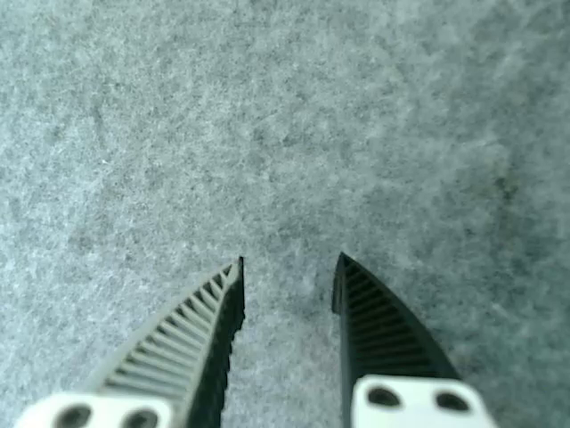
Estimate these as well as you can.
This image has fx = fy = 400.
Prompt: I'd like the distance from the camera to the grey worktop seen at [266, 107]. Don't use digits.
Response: thirteen centimetres

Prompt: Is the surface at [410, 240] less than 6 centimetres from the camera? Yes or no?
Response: no

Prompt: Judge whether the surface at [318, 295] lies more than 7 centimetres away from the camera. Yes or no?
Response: yes

